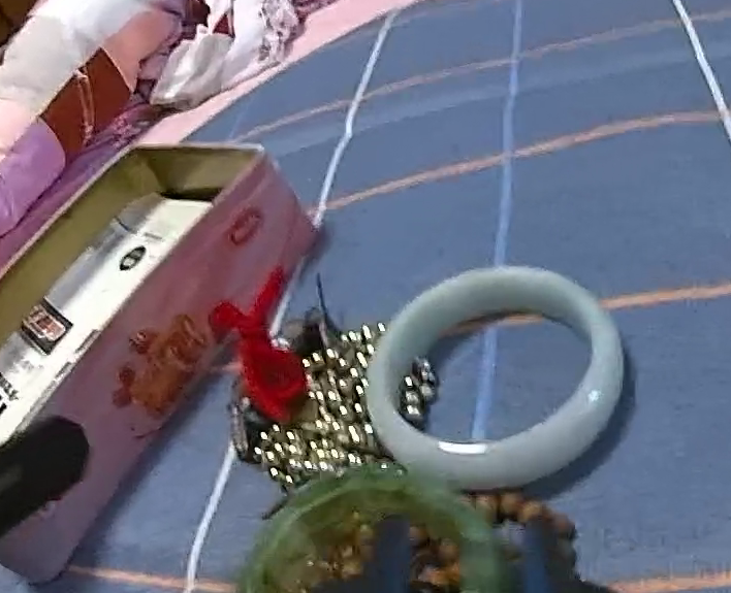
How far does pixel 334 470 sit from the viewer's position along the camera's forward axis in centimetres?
17.3

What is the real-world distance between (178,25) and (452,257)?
40.69 inches

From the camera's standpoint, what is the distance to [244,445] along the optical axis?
0.208 meters

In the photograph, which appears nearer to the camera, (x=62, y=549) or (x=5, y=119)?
(x=62, y=549)

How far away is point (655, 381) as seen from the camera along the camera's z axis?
15.8 cm

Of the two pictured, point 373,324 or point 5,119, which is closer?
point 373,324

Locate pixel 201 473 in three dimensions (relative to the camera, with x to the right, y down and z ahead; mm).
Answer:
(-60, 61, 215)

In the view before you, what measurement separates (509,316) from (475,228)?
4.9cm

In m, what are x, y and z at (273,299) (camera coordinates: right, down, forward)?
(-0.031, 0.001, 0.215)

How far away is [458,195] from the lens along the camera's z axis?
0.253m

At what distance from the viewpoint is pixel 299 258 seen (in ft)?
0.908

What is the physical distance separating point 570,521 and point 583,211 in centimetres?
11.7

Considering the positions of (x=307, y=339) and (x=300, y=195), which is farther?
(x=300, y=195)

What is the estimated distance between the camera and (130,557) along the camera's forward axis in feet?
0.665

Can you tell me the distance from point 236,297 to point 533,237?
4.72 inches

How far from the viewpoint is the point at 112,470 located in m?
0.227

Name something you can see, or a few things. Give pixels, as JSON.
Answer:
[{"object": "pale jade bangle", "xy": [498, 446]}]

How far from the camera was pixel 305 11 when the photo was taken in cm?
111.9
